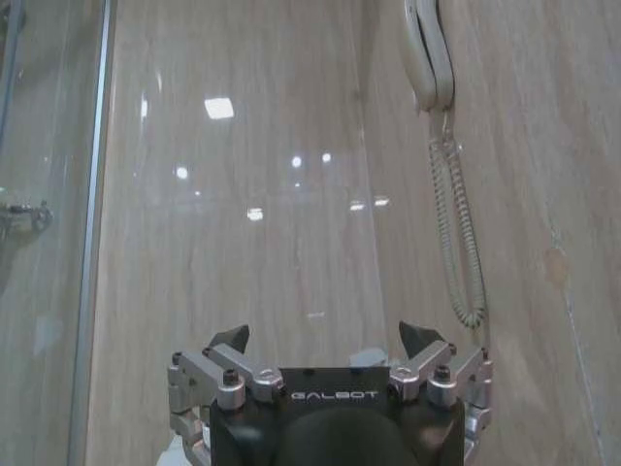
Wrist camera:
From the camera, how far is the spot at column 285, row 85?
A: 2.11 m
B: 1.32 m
B

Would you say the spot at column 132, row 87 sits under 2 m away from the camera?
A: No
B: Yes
B

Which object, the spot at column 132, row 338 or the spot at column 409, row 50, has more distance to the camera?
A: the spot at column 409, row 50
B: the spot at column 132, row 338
B

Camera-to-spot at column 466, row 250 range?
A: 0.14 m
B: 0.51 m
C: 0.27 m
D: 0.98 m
B

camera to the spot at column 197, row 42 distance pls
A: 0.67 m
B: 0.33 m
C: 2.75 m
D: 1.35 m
D

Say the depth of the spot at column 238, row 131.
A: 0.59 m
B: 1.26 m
B

